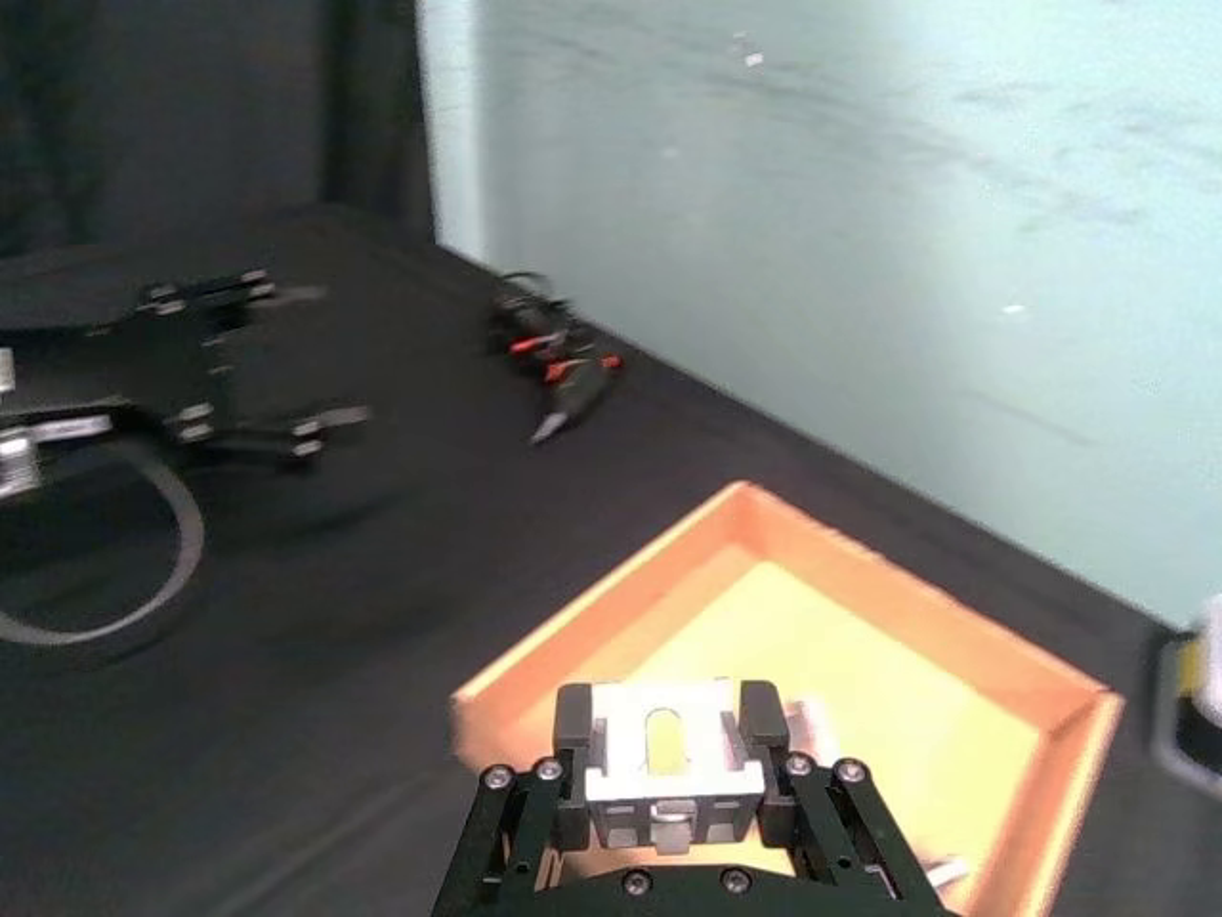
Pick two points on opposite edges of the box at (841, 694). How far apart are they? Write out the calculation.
Actual size ≈ 22.4 cm
Opposite edges: (562, 611), (1098, 771)
Size in the image = sqrt((1098 - 562)^2 + (771 - 611)^2) = 559 px
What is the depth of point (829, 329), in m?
0.79
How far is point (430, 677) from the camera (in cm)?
34.0
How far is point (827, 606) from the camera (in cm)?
40.1
